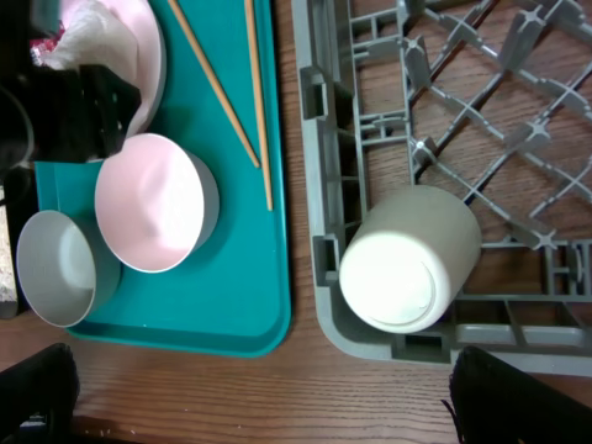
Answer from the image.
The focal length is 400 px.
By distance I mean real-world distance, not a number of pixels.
Operator: Distance from pixel (431, 341) to pixel (202, 304)?
Robot: Approx. 22.2 cm.
Operator: How much is the distance from pixel (523, 37) to pixel (429, 236)?
Robot: Approx. 11.0 cm.
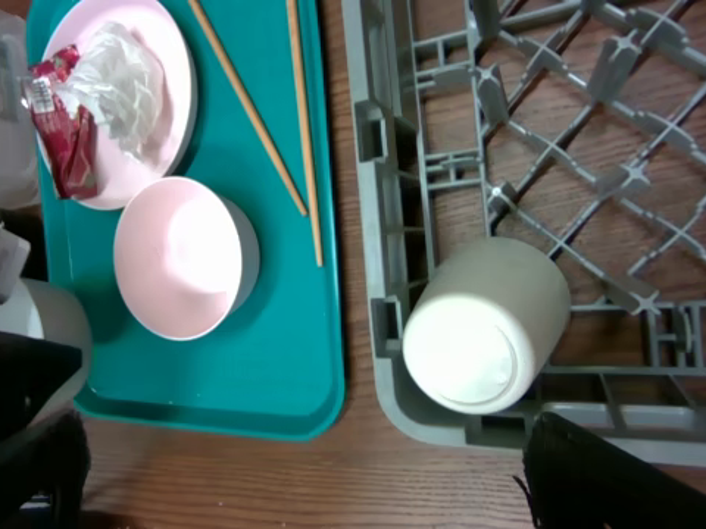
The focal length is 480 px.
Operator: Distance from pixel (599, 47) to pixel (430, 252)?
Robot: Approx. 14.7 cm.
Operator: How much is the distance from pixel (546, 202) to pixel (202, 497)?
Robot: Approx. 36.3 cm.
